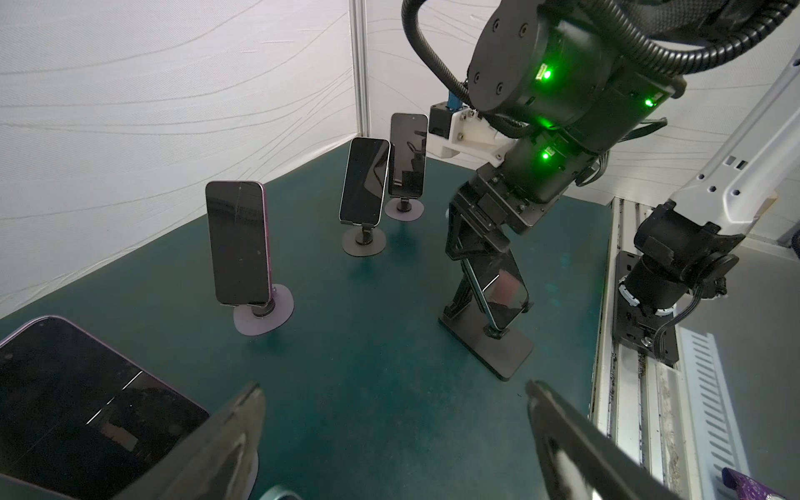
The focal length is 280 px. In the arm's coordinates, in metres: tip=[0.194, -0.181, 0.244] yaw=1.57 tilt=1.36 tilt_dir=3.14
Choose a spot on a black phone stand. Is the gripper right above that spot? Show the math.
Black phone stand: pixel (488, 346)
Going straight down, the gripper lands: below the image
Error right in the image: about 0.123 m
Error up in the image: about 0.161 m
Image right, in the arm's axes = (cos(yaw), sin(yaw)) = (cos(1.57), sin(1.57)) = (0.001, 1.000)
Image up, in the arm's axes = (-sin(yaw), cos(yaw)) = (-1.000, 0.001)
Move = error right * image right + error up * image up = 0.123 * (0.001, 1.000) + 0.161 * (-1.000, 0.001) = (-0.161, 0.123) m
Goal = tip + move = (0.194, -0.181) + (-0.161, 0.123) = (0.033, -0.058) m
Distance to move = sqrt((-0.161)^2 + 0.123^2) = 0.203 m
Lined up (within 0.02 m)? 0.203 >= 0.02, so no
